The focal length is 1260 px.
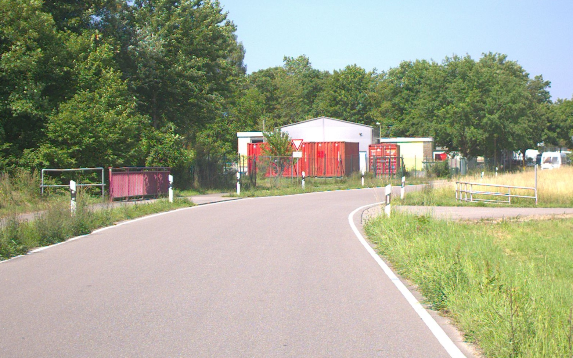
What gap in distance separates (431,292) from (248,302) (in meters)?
2.43

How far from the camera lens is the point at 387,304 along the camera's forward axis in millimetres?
13443

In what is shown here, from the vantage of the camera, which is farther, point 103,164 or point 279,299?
point 103,164

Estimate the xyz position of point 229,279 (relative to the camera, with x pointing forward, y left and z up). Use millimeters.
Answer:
(16041, 733, -1277)

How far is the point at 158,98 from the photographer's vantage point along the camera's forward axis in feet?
203

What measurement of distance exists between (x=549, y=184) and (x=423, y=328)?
45.4 metres

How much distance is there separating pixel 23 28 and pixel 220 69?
18.7m

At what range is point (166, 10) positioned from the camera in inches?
2424

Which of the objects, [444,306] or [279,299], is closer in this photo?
[444,306]

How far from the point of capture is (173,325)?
38.5ft

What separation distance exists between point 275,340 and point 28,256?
1025 cm

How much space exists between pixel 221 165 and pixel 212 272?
4664 cm

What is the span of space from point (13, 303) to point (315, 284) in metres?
3.95

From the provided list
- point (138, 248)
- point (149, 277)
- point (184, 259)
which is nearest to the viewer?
point (149, 277)

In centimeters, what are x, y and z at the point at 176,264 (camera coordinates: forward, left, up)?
(1861, 162, -125)

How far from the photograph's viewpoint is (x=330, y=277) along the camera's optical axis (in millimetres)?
16603

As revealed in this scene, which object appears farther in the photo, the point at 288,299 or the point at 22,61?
the point at 22,61

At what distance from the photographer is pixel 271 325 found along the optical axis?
11.6 meters

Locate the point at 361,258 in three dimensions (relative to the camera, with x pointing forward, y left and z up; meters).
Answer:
(20.15, -1.20, -1.26)

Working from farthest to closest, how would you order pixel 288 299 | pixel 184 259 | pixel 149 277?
pixel 184 259
pixel 149 277
pixel 288 299

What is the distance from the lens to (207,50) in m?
62.1

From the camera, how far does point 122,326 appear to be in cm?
1154

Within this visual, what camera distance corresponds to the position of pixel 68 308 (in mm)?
12991
